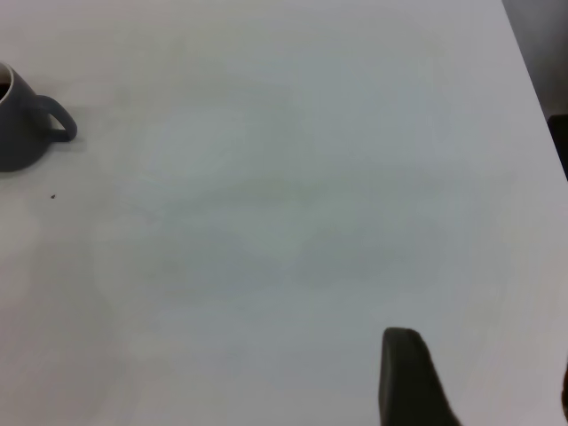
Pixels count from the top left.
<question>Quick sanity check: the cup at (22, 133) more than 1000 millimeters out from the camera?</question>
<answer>No</answer>
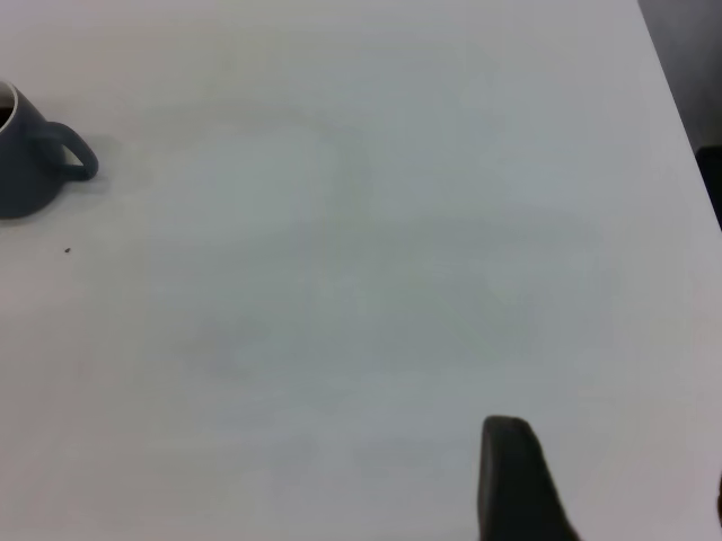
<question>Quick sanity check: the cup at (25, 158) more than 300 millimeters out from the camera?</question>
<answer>Yes</answer>
